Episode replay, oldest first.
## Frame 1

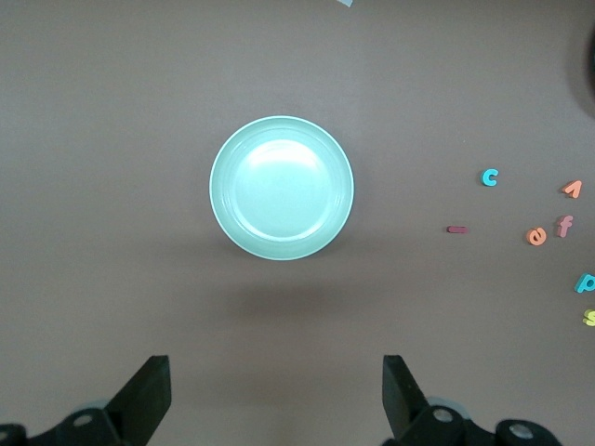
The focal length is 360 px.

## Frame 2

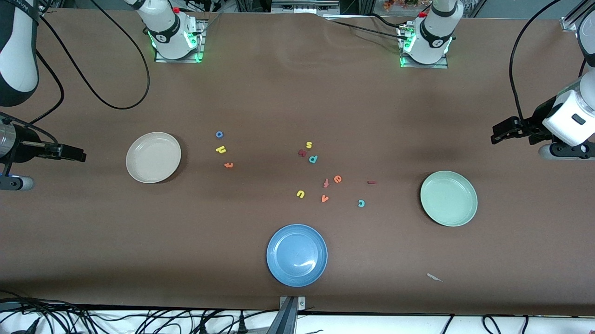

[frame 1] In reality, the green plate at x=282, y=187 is 20cm wide.
